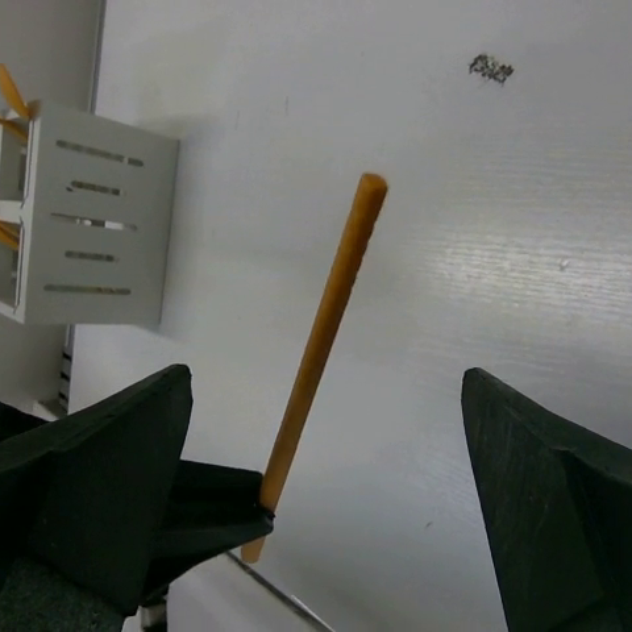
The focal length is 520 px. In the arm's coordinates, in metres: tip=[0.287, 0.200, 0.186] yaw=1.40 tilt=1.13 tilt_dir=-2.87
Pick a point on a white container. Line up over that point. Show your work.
White container: at (84, 224)
Going straight down, the gripper lands at: (549, 369)
Offset right in the image ≈ -0.372 m
Offset up in the image ≈ 0.123 m
Image right, in the arm's axes = (cos(yaw), sin(yaw)) = (cos(1.40), sin(1.40)) = (0.170, 0.985)
Image up, in the arm's axes = (-sin(yaw), cos(yaw)) = (-0.985, 0.170)
Move = offset right · image right + offset up · image up = -0.372 · (0.170, 0.985) + 0.123 · (-0.985, 0.170) = (-0.184, -0.346) m
New position = tip + move = (0.287, 0.200) + (-0.184, -0.346) = (0.103, -0.146) m
Distance to move = √((-0.184)² + (-0.346)²) = 0.392 m
Lined up already (within 0.02 m)? 0.392 ≥ 0.02, so no
